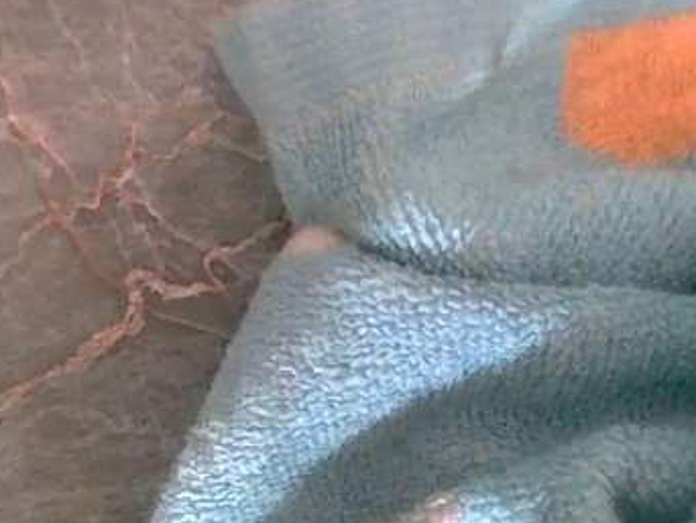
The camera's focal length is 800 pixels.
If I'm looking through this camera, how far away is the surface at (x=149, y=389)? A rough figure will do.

Somewhere near 12 cm.

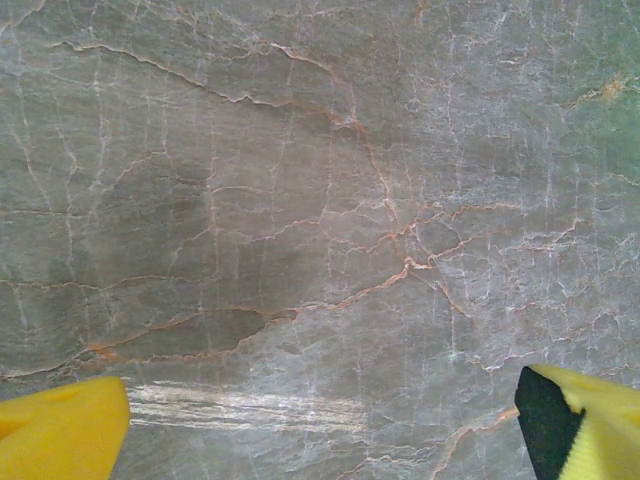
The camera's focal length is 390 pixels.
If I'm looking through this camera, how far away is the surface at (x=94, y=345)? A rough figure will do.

Somewhere near 13 cm.

